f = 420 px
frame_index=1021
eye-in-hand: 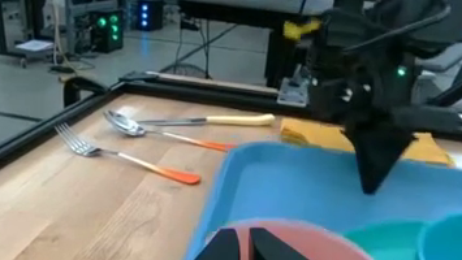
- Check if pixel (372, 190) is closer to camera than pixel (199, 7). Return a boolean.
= True
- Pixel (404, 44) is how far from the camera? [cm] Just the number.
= 41.6
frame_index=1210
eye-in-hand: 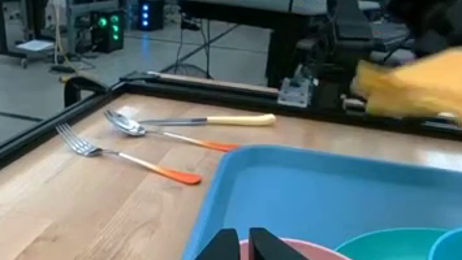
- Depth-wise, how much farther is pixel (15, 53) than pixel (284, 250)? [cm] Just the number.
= 335.1
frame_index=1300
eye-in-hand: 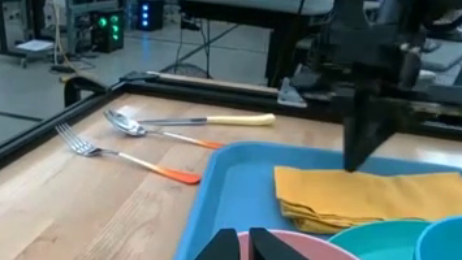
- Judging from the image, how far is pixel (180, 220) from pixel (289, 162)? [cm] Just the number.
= 19.5
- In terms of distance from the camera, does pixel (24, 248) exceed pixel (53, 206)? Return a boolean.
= False
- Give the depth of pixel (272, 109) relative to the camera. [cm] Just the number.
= 73.8
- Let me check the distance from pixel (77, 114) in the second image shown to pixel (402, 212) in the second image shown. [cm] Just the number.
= 45.6
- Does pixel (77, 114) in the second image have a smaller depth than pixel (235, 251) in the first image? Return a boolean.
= False
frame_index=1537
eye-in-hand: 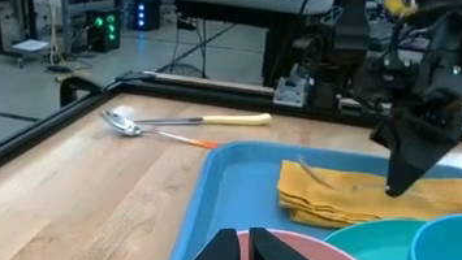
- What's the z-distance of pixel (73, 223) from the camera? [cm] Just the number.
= 38.1
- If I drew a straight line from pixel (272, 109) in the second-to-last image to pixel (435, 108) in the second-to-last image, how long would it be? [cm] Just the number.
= 34.3
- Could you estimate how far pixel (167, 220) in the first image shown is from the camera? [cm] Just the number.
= 40.3
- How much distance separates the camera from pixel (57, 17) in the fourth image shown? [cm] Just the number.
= 353.2
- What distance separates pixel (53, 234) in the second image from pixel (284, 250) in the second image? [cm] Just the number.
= 33.0
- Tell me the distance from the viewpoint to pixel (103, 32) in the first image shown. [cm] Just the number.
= 366.6
